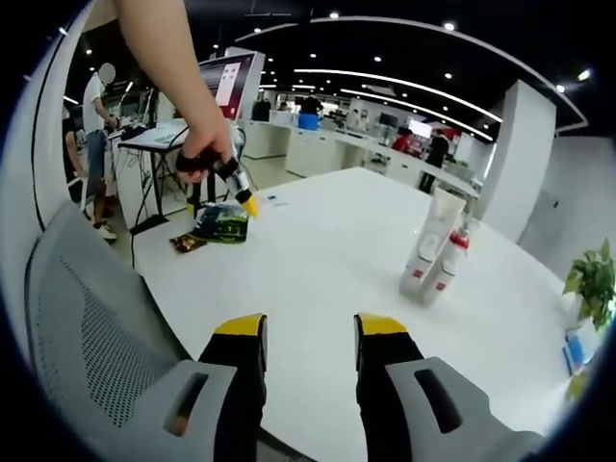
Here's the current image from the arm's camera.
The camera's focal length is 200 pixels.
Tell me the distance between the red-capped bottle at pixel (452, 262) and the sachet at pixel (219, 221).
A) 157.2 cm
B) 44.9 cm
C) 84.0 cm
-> B
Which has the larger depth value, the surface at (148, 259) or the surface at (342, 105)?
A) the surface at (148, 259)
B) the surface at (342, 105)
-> B
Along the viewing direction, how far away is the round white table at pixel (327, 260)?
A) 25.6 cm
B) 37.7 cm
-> B
